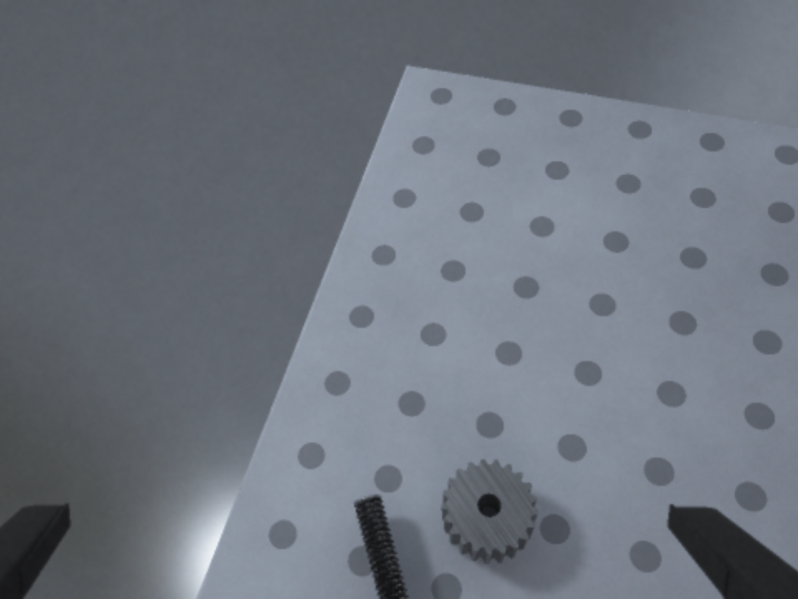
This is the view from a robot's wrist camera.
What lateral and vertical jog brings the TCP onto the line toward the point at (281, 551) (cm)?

left by 2.9 and down by 11.0

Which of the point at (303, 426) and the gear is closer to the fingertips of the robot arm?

gear

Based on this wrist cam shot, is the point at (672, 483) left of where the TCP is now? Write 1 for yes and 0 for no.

0

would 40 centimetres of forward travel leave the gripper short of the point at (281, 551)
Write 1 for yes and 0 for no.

0

